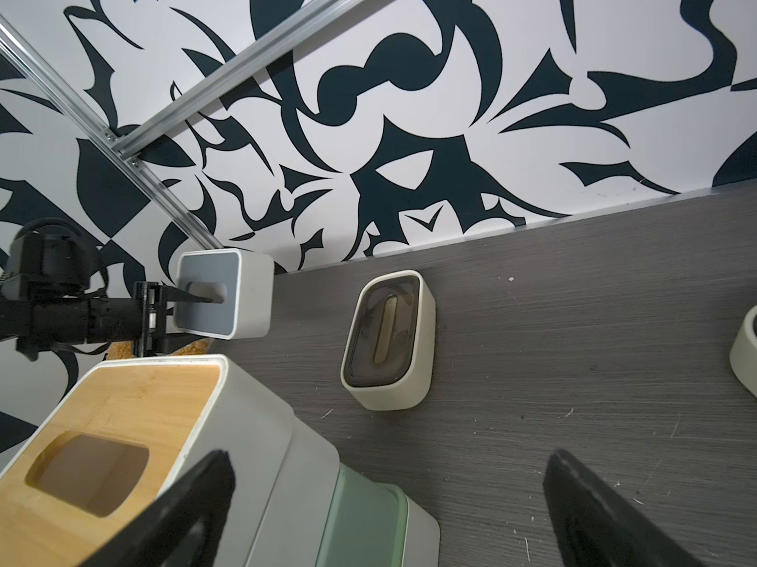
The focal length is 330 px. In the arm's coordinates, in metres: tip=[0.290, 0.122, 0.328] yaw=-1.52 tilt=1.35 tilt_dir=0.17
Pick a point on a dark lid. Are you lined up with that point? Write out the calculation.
Dark lid: at (379, 355)
Going straight down, the gripper lands: below the image
Gap right in the image ≈ -0.146 m
Gap up in the image ≈ 0.242 m
Image right, in the arm's axes = (cos(yaw), sin(yaw)) = (cos(-1.52), sin(-1.52)) = (0.051, -0.999)
Image up, in the arm's axes = (-sin(yaw), cos(yaw)) = (0.999, 0.051)
Move = gap right × image right + gap up × image up = -0.146 × (0.051, -0.999) + 0.242 × (0.999, 0.051) = (0.234, 0.158) m
Target = tip + move = (0.290, 0.122) + (0.234, 0.158) = (0.524, 0.280) m
Length of the move = √(0.234² + 0.158²) = 0.282 m
Lined up (within 0.02 m)? 0.282 ≥ 0.02, so no
